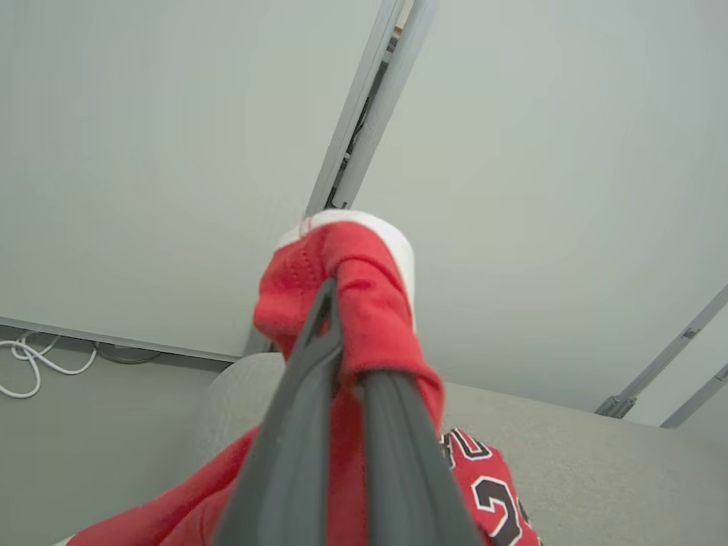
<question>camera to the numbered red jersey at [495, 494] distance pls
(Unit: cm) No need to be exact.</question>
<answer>About 27 cm.</answer>
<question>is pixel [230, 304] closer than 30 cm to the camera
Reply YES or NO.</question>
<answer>NO.</answer>
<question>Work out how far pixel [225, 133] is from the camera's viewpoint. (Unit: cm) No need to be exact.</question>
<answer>About 57 cm.</answer>
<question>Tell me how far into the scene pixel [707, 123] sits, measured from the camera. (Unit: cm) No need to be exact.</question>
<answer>About 69 cm.</answer>
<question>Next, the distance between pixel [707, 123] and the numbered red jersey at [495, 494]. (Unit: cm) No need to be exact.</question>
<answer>About 83 cm.</answer>
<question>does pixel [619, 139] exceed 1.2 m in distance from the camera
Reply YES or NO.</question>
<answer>NO.</answer>
